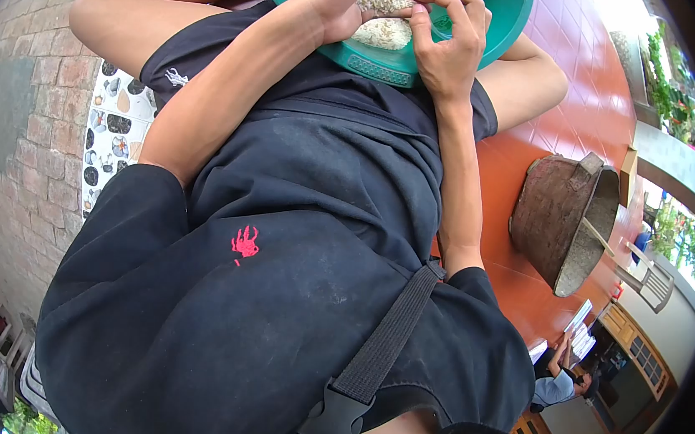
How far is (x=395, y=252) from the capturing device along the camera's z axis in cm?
25.3

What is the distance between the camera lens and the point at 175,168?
0.718ft

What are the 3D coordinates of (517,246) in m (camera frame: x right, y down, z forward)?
(0.472, 0.079, 0.590)

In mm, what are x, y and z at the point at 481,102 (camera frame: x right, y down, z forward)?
(193, -159, 301)

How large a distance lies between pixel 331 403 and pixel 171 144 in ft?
0.83

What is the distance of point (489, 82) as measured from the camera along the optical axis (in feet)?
0.96

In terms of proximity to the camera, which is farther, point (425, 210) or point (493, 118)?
point (493, 118)

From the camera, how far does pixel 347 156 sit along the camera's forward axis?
0.735 ft

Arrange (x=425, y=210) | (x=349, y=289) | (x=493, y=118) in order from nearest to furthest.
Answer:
(x=349, y=289) → (x=425, y=210) → (x=493, y=118)

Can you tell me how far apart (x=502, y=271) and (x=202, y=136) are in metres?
0.81

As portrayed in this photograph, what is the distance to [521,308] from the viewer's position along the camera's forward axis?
3.013 ft

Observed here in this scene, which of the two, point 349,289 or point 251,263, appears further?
point 349,289

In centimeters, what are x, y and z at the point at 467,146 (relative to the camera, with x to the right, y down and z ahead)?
(14.5, -8.3, 27.5)

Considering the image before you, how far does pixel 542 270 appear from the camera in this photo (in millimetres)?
477

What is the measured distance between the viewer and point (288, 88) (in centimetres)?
23.0

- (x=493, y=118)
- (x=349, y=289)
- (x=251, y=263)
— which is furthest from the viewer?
(x=493, y=118)

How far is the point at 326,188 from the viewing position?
22.2 centimetres

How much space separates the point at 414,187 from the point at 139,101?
59.1 centimetres

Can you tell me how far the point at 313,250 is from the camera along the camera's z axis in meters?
0.18

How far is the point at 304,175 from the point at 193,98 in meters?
0.13

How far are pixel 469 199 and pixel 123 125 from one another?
0.71m

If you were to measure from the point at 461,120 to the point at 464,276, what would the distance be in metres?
0.19

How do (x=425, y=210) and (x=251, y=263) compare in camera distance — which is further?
(x=425, y=210)
